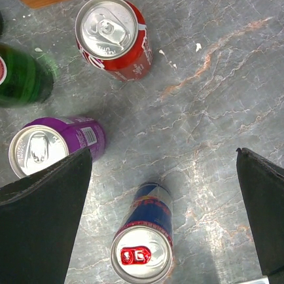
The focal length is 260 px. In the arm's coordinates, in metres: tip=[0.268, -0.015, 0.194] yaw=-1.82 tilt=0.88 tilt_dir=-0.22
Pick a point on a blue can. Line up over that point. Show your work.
Blue can: at (144, 248)
Spot straight below the gripper: (167, 139)
Offset right in the image ≈ -0.017 m
Offset up in the image ≈ -0.081 m
Image right, in the arm's axes = (cos(yaw), sin(yaw)) = (cos(-1.82), sin(-1.82)) = (-0.247, -0.969)
Image up, in the arm's axes = (-sin(yaw), cos(yaw)) = (0.969, -0.247)
Move = offset right × image right + offset up × image up = -0.017 × (-0.247, -0.969) + (-0.081) × (0.969, -0.247) = (-0.074, 0.036) m
Goal = tip + move = (0.268, -0.015) + (-0.074, 0.036) = (0.194, 0.021) m
Length of the move = √((-0.074)² + 0.036²) = 0.082 m
Lined up to begin with (within 0.02 m)? 0.082 ≥ 0.02, so no
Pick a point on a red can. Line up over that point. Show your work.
Red can: at (113, 35)
Spot straight below the gripper: (167, 139)
Offset right in the image ≈ -0.045 m
Offset up in the image ≈ 0.094 m
Image right, in the arm's axes = (cos(yaw), sin(yaw)) = (cos(-1.82), sin(-1.82)) = (-0.247, -0.969)
Image up, in the arm's axes = (-sin(yaw), cos(yaw)) = (0.969, -0.247)
Move = offset right × image right + offset up × image up = -0.045 × (-0.247, -0.969) + 0.094 × (0.969, -0.247) = (0.102, 0.020) m
Goal = tip + move = (0.268, -0.015) + (0.102, 0.020) = (0.370, 0.005) m
Length of the move = √(0.102² + 0.020²) = 0.104 m
Lined up to begin with (within 0.02 m)? 0.104 ≥ 0.02, so no
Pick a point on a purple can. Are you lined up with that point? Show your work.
Purple can: at (48, 146)
Spot straight below the gripper: (167, 139)
Offset right in the image ≈ -0.102 m
Offset up in the image ≈ -0.001 m
Image right, in the arm's axes = (cos(yaw), sin(yaw)) = (cos(-1.82), sin(-1.82)) = (-0.247, -0.969)
Image up, in the arm's axes = (-sin(yaw), cos(yaw)) = (0.969, -0.247)
Move = offset right × image right + offset up × image up = -0.102 × (-0.247, -0.969) + (-0.001) × (0.969, -0.247) = (0.024, 0.099) m
Goal = tip + move = (0.268, -0.015) + (0.024, 0.099) = (0.292, 0.084) m
Length of the move = √(0.024² + 0.099²) = 0.102 m
Lined up (within 0.02 m)? 0.102 ≥ 0.02, so no
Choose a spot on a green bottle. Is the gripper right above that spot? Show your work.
Green bottle: at (2, 71)
Spot straight below the gripper: (167, 139)
Offset right in the image ≈ -0.149 m
Offset up in the image ≈ 0.067 m
Image right, in the arm's axes = (cos(yaw), sin(yaw)) = (cos(-1.82), sin(-1.82)) = (-0.247, -0.969)
Image up, in the arm's axes = (-sin(yaw), cos(yaw)) = (0.969, -0.247)
Move = offset right × image right + offset up × image up = -0.149 × (-0.247, -0.969) + 0.067 × (0.969, -0.247) = (0.102, 0.128) m
Goal = tip + move = (0.268, -0.015) + (0.102, 0.128) = (0.370, 0.113) m
Length of the move = √(0.102² + 0.128²) = 0.164 m
Lined up (within 0.02 m)? 0.164 ≥ 0.02, so no
